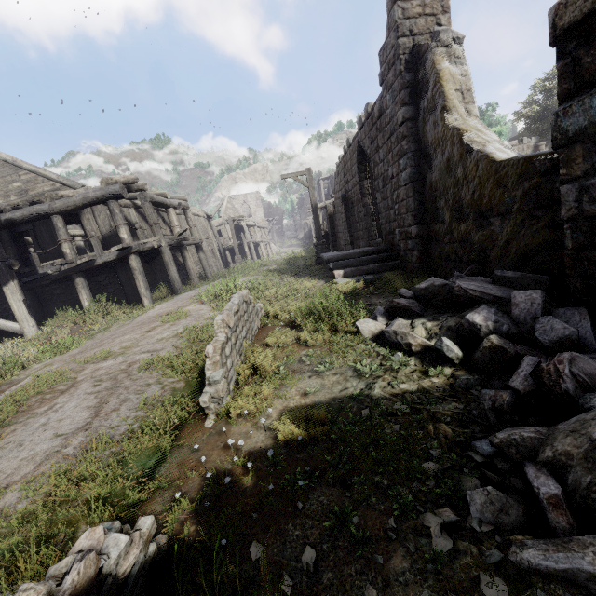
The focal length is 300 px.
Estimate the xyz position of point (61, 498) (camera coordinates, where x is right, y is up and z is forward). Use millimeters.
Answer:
(-2070, -1760, 2613)

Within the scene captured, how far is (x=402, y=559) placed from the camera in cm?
193

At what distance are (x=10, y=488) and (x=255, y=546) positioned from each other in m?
2.55

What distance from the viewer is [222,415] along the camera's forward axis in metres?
3.76

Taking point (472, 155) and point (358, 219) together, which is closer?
point (472, 155)

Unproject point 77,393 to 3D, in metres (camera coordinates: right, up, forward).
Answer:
(-3.46, -1.50, 4.69)

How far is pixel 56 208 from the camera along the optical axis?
11.5 metres

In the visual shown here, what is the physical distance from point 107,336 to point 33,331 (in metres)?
5.03

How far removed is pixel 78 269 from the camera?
38.3 ft

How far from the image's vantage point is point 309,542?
2135 millimetres

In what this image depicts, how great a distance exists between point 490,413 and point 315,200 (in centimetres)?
1339

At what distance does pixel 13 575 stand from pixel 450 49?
9.52 meters

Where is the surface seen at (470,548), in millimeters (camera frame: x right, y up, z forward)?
(1111, -1608, 1916)

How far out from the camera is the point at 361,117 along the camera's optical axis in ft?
36.3

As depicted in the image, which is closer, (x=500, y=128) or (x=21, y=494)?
(x=21, y=494)

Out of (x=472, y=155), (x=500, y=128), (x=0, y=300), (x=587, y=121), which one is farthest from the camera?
(x=500, y=128)

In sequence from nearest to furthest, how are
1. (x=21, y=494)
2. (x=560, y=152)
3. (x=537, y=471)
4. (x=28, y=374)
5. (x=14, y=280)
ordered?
(x=537, y=471) → (x=21, y=494) → (x=560, y=152) → (x=28, y=374) → (x=14, y=280)

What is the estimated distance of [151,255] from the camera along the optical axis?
16922 mm

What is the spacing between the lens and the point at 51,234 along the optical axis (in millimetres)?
13953

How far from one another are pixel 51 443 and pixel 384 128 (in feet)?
35.6

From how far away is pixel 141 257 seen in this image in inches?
622

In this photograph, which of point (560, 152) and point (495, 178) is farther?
point (495, 178)

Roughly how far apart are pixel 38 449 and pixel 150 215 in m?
12.3
